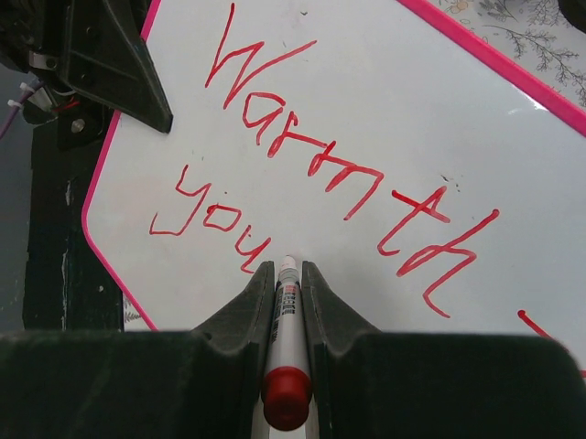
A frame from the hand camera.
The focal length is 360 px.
[INFO] sensor-to-surface at (x=477, y=123) distance: 15 centimetres
[INFO] depth to the surface at (x=294, y=213): 20 centimetres
[INFO] 3D distance between the surface at (x=35, y=300) and the surface at (x=477, y=123): 44 centimetres
[INFO] the surface at (x=268, y=140) observed depth: 20 centimetres
[INFO] the surface at (x=414, y=73) to the surface at (x=311, y=326) straight line: 12 centimetres
[INFO] the surface at (x=261, y=224) vs the surface at (x=311, y=326) nearer camera: The surface at (x=311, y=326)
